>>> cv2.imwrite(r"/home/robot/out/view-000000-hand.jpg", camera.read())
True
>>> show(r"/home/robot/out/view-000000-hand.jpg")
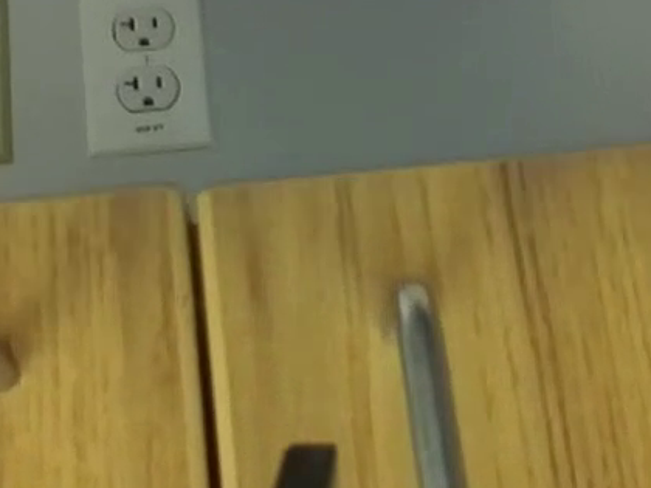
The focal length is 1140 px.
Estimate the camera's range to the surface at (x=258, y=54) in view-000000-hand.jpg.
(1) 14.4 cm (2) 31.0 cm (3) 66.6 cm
3

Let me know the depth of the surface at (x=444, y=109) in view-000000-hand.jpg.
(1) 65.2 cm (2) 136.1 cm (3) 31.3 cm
1

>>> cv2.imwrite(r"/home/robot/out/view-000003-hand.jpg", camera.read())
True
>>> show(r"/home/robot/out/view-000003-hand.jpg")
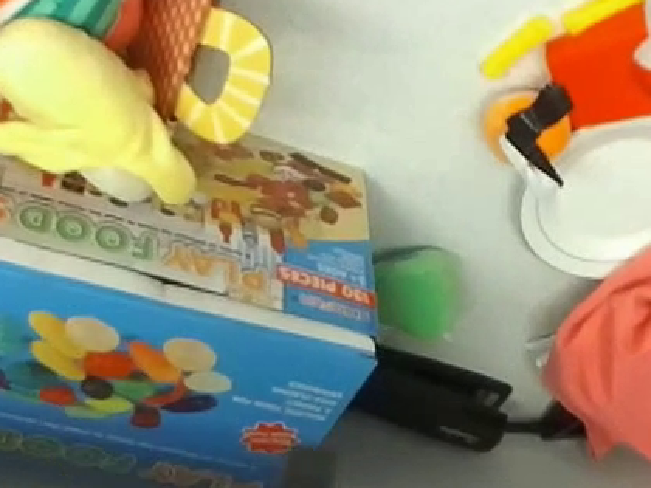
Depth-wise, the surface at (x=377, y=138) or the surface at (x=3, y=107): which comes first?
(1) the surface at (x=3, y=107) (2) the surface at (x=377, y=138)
1

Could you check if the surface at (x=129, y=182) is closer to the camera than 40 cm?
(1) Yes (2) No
2

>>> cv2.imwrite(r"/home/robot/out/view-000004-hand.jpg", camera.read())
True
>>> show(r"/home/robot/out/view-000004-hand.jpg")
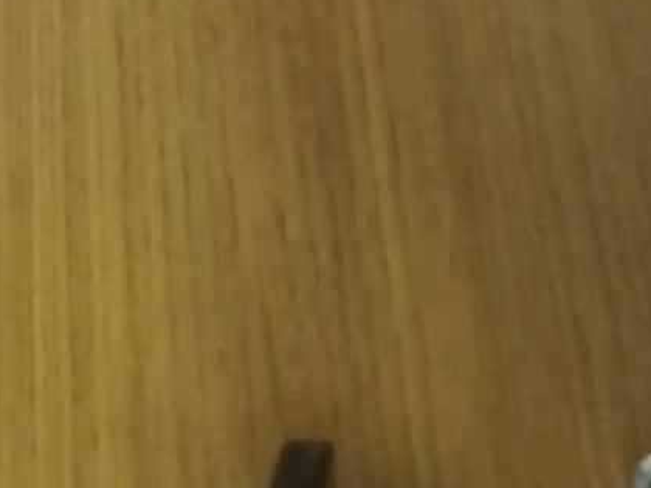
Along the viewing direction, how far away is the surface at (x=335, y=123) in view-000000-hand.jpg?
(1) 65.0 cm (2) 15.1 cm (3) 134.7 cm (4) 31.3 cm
1

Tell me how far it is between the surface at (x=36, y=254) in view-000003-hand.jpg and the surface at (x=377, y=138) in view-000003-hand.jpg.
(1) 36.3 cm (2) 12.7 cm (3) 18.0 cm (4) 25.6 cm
4

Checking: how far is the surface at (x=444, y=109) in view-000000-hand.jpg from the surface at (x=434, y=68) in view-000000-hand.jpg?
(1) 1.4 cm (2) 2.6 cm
2

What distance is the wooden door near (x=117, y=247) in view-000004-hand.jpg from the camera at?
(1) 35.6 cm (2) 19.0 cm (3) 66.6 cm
2

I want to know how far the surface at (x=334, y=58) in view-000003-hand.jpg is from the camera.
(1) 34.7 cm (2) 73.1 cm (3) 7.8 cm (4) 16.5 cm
2

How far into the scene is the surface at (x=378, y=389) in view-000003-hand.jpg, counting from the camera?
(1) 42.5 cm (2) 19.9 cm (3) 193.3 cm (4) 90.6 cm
4

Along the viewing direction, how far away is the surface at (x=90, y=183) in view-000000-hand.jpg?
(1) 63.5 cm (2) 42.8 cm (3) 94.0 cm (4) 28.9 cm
1

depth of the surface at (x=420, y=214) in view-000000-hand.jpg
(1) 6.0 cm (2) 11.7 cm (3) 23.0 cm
3

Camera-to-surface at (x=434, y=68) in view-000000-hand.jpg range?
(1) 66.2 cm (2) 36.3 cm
1

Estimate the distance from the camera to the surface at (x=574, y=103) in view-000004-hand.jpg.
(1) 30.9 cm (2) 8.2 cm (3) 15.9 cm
3

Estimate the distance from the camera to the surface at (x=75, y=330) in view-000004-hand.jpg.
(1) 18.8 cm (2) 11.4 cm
1

